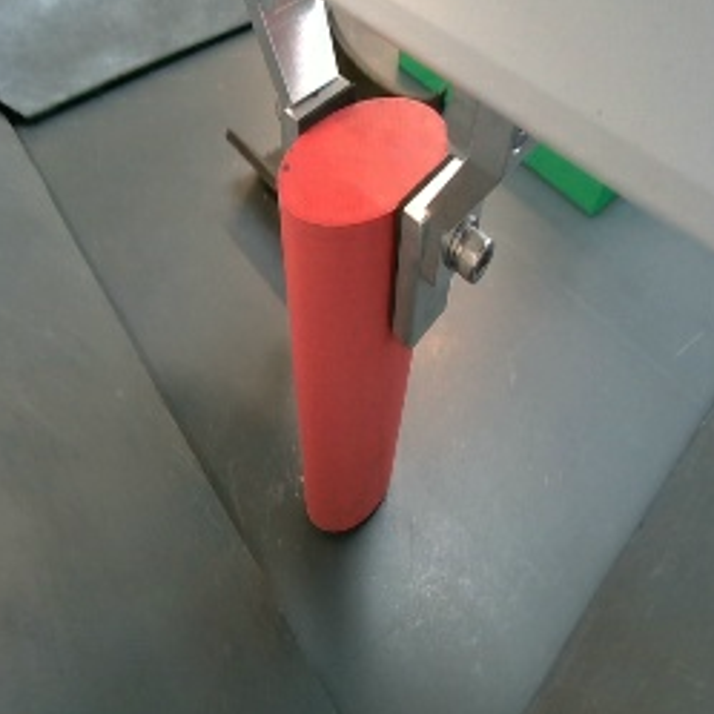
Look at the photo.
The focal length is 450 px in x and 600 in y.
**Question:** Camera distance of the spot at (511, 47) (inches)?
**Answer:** 2.8

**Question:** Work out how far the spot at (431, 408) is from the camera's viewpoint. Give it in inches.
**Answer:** 10.6

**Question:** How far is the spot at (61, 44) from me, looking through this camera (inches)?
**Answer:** 15.8

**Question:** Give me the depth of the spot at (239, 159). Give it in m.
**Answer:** 0.378

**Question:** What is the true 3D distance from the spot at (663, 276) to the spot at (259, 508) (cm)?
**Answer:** 30.7

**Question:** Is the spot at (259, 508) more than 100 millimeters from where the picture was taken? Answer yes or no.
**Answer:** yes

